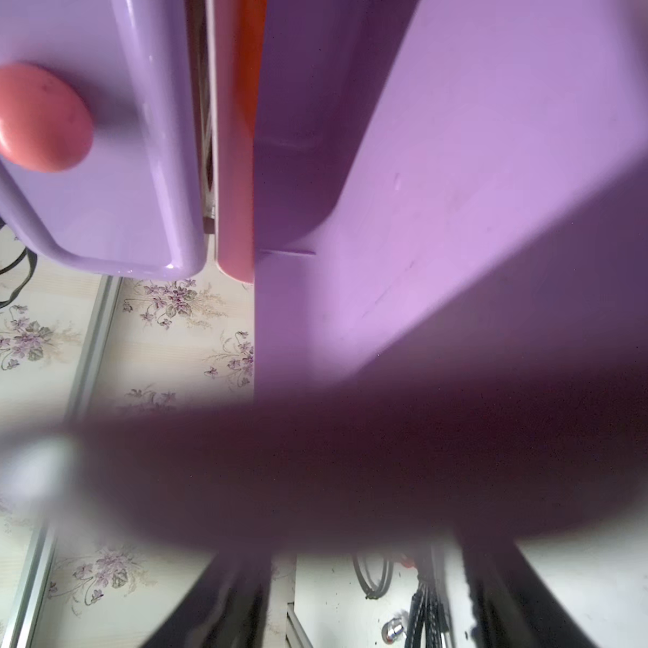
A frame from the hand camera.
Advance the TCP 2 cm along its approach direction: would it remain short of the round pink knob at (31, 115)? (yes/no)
Yes.
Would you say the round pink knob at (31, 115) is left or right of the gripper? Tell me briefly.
Looks like left.
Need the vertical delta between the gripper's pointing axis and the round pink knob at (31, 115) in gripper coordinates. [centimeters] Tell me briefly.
Offset is 9.0 cm up.
